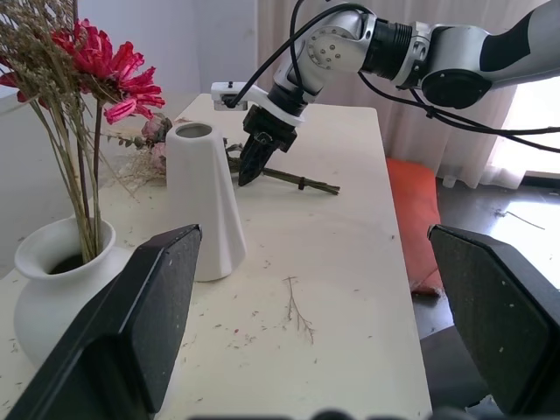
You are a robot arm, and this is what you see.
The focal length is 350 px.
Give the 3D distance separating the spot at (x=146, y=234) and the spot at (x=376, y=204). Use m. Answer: about 0.288 m
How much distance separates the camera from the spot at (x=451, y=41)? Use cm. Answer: about 35.4 cm
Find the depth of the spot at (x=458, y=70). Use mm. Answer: about 348 mm
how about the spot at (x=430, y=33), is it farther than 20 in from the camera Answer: nope
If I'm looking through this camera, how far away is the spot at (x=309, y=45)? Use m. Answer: about 0.382 m
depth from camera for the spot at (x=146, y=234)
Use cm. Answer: about 38.8 cm
